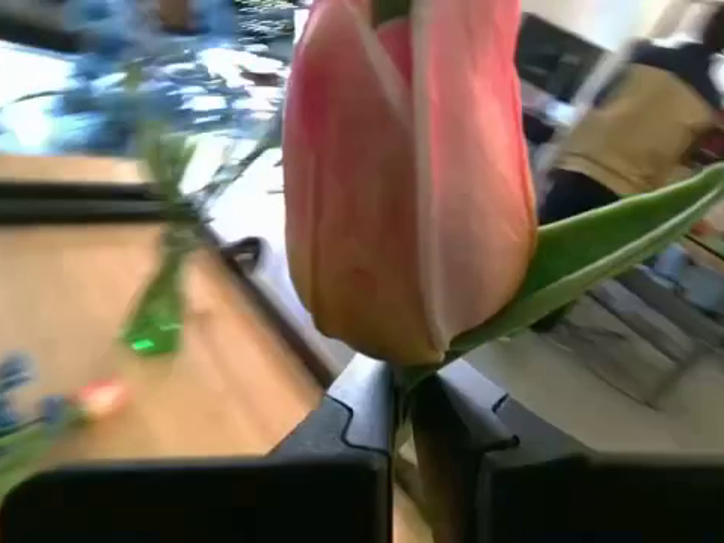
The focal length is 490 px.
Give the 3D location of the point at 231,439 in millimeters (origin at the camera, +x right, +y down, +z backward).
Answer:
(-123, 159, -462)

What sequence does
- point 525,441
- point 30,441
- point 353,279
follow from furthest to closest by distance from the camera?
point 30,441, point 353,279, point 525,441

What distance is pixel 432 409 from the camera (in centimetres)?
7.9

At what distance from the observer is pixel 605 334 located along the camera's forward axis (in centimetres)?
323.0

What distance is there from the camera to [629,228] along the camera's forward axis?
3.79 inches

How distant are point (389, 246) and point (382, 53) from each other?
0.03 m

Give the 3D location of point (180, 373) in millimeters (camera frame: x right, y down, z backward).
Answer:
(-187, 105, -501)

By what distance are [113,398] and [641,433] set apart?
8.927 feet

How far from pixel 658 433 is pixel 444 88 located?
9.944ft

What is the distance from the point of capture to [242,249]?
69.3 centimetres

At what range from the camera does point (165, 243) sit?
46.1 centimetres

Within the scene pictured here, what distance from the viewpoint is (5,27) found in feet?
2.49

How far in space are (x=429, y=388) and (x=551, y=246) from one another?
0.04 metres

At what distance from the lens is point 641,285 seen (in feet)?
9.71

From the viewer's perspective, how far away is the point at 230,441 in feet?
1.51

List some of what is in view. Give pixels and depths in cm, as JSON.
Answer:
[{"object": "green leaf", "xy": [595, 248], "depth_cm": 9.6}, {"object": "pink tulip", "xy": [408, 180], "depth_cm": 7.6}]

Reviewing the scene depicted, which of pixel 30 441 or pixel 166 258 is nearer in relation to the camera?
pixel 30 441

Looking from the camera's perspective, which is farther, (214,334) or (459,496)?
(214,334)
